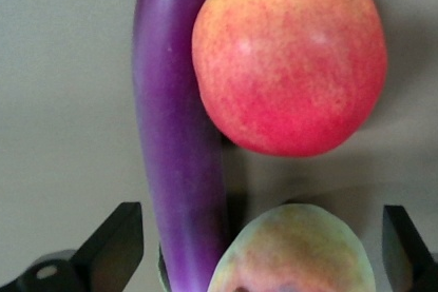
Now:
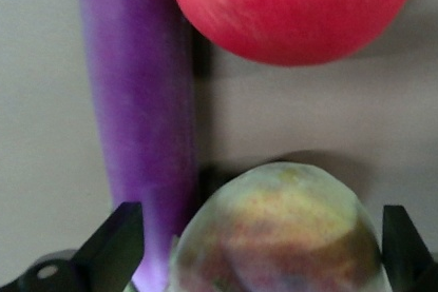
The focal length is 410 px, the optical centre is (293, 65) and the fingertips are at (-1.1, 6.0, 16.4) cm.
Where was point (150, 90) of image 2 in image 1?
[194, 165]
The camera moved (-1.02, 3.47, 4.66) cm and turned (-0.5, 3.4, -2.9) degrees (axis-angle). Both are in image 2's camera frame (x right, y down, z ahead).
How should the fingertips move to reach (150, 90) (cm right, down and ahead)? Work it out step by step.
Match in image 1: (194, 165)
Lens distortion: small
Without the rotation = (194, 165) rotated by (0.5, -3.4, 2.9) degrees = (163, 157)
Disparity in y = 157 − 90 = 67 px
Pixels from centre = 157 − 65 = 92 px
Depth = (focal length × move down − pixels from centre × move ahead) ÷ disparity = (410 × 3.47 − 92 × 4.66) ÷ 67 = (1422.7 − 428.72) ÷ 67 = 993.98 ÷ 67 = 14.8 cm
Right of the camera = (x − centre x) × depth ÷ focal length = (150 − 293) × 14.8 ÷ 410 = -5.2 cm
Down from the camera = (y − centre y) × depth ÷ focal length = (90 − 65) × 14.8 ÷ 410 = 0.9 cm
Offset = (right, down, depth) − fingertips = (-5.2, 0.9, 14.8) − (-1.1, 6.0, 16.4) = (-4.1, -5.1, -1.6) cm
Between the fingers? no
